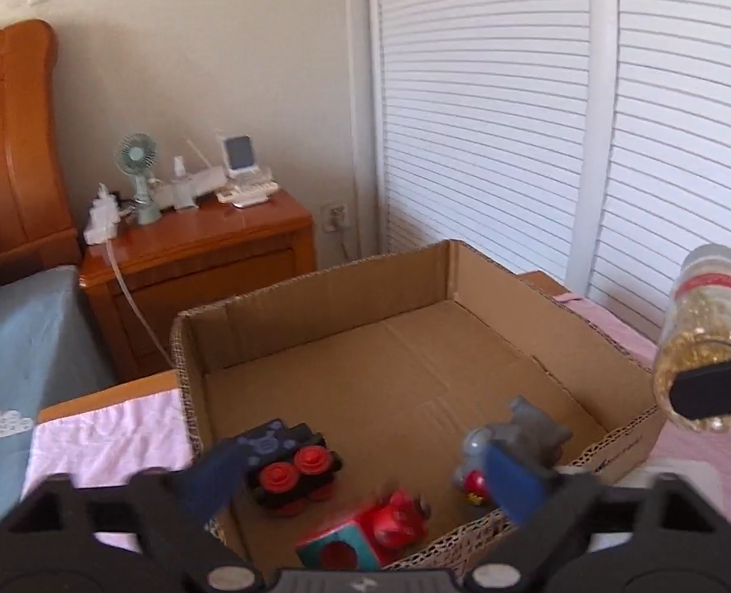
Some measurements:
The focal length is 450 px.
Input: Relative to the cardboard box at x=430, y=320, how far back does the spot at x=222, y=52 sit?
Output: I'd say 60.5 cm.
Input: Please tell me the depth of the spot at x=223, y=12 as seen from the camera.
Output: Somewhere near 95.7 cm.
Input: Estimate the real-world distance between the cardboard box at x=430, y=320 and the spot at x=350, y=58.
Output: Roughly 104.1 cm.
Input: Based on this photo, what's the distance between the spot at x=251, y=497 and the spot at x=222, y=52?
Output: Approximately 112.2 cm.
